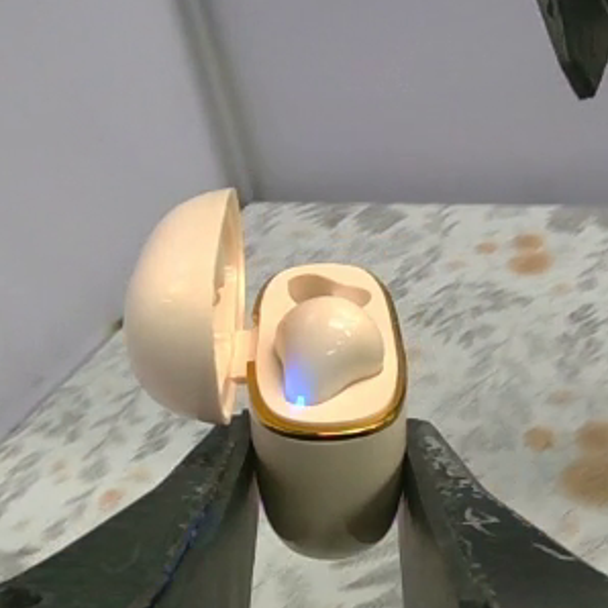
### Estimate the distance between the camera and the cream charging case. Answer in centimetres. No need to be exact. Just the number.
12

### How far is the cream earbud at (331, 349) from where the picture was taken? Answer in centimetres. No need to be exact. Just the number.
12

